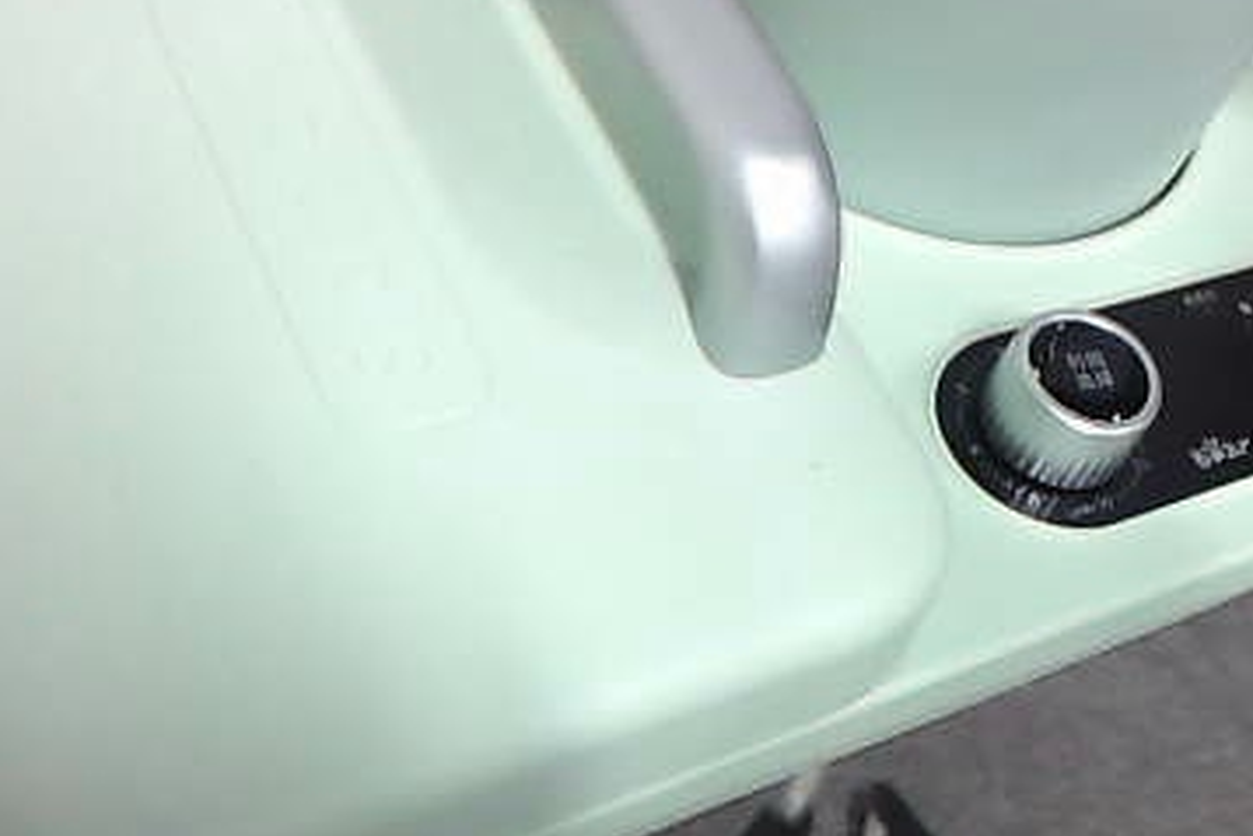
Starting from the centre of the picture, which direction leads toward the knob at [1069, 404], left or right? -> Right
If we cropped this photo down to only its right half, would the knob still be in it? -> Yes
